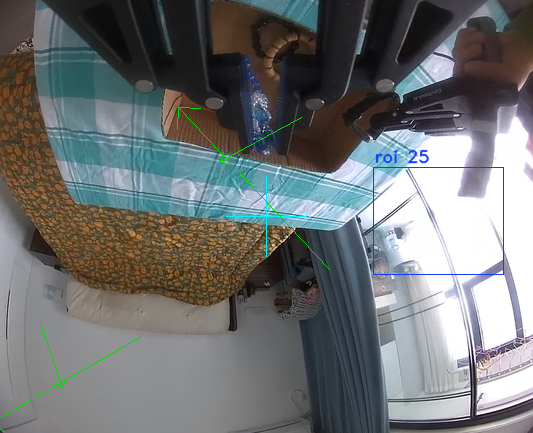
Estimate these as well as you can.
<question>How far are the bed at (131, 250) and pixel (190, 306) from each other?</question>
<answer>0.85 metres</answer>
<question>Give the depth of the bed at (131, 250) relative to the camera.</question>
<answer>1.37 metres</answer>
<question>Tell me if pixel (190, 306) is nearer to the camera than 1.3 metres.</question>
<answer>No</answer>
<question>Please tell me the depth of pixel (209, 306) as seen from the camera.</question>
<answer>2.01 metres</answer>
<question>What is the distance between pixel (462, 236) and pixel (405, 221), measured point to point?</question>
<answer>0.89 metres</answer>
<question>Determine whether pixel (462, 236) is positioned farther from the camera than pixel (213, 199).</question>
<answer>Yes</answer>
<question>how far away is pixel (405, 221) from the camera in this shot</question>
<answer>2.65 metres</answer>
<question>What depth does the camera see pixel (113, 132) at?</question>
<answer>0.34 metres</answer>
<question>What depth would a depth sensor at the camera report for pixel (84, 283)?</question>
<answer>1.53 metres</answer>
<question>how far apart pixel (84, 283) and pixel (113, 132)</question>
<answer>1.99 metres</answer>
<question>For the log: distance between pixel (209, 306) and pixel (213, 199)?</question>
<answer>1.75 metres</answer>
